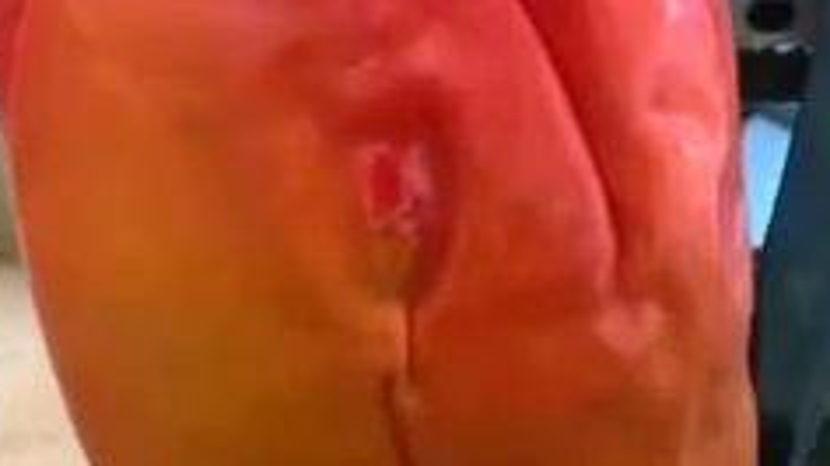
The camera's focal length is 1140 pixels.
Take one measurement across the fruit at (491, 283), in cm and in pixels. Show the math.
Real size ≈ 4.8 cm
Edge pixels: (40, 316), (746, 266)
Size in pixels = √((746 − 40)² + (316 − 266)²) = 708 px
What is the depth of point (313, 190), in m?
0.068
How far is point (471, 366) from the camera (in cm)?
6.9
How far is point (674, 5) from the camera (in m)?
0.072
